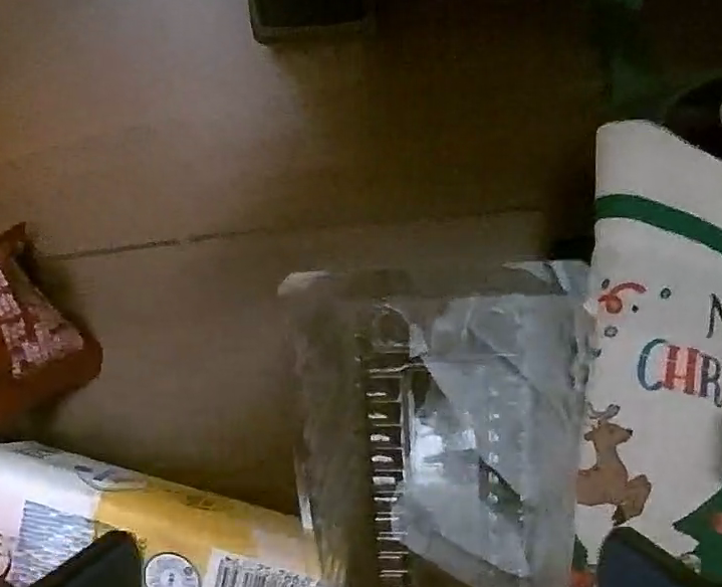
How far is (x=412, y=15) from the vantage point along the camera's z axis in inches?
8.86

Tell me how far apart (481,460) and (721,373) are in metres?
0.061

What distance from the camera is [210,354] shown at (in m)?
0.211

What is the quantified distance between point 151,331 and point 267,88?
79 millimetres

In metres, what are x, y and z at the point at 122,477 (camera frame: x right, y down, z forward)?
(-0.061, 0.046, 0.180)

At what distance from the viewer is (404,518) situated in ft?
0.550

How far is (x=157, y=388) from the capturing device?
0.209 metres

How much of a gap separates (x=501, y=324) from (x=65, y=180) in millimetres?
136

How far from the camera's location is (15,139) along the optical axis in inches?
8.49

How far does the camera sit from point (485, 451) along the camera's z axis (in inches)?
6.58

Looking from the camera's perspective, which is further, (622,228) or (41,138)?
(41,138)

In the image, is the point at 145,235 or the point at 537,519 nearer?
the point at 537,519

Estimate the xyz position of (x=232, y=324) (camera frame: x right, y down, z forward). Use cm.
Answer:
(-3.6, 0.8, 21.2)

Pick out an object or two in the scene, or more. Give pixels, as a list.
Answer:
- clear plastic tray (431, 475)

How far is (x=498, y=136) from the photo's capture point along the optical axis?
22.3 centimetres

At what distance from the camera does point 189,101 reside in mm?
219

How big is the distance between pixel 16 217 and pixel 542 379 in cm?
15.9
